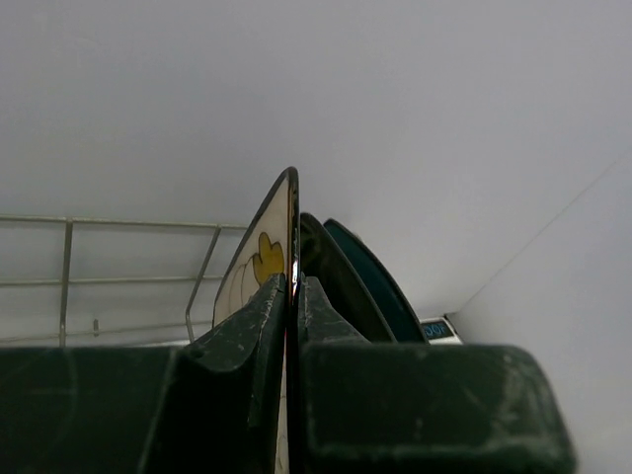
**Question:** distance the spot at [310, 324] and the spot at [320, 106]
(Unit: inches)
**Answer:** 8.5 inches.

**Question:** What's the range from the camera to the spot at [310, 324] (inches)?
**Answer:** 3.7 inches.

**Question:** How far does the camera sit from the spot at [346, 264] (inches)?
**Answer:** 9.1 inches.

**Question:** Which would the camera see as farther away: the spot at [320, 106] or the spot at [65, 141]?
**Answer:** The spot at [320, 106].

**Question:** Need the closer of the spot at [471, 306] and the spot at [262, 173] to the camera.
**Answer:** The spot at [262, 173].

